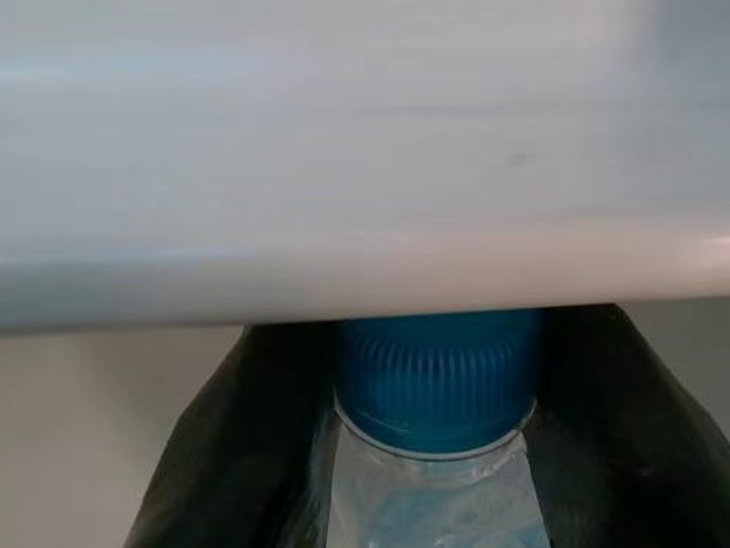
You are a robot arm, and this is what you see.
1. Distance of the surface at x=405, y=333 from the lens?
About 7.8 cm.
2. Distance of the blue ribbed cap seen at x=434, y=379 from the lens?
About 7.3 cm.
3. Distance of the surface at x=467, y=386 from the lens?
About 7.2 cm.
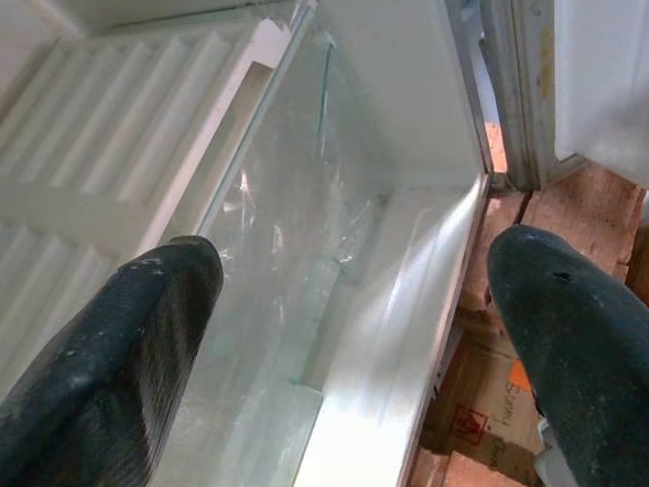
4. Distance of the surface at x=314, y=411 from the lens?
About 39.2 cm.
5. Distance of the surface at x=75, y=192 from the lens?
About 26.0 cm.
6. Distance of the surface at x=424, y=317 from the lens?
About 39.2 cm.
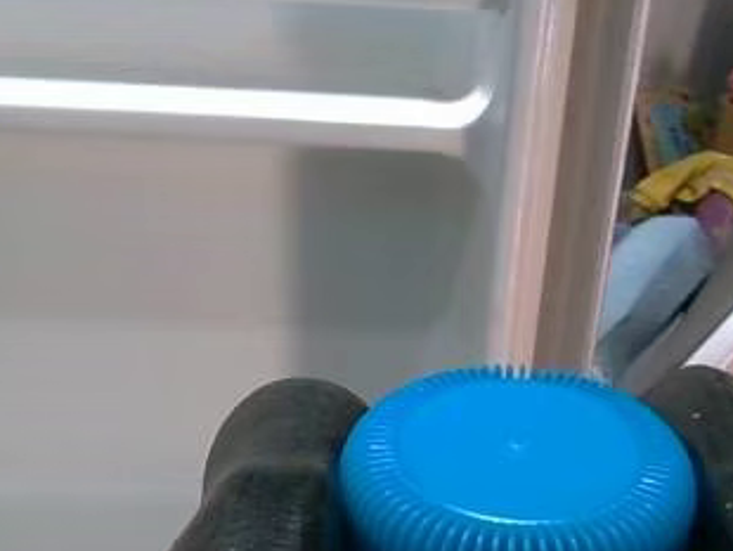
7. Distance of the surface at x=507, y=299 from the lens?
About 32.6 cm.
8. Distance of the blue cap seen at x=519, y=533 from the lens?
About 6.7 cm.
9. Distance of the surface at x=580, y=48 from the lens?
About 33.6 cm.
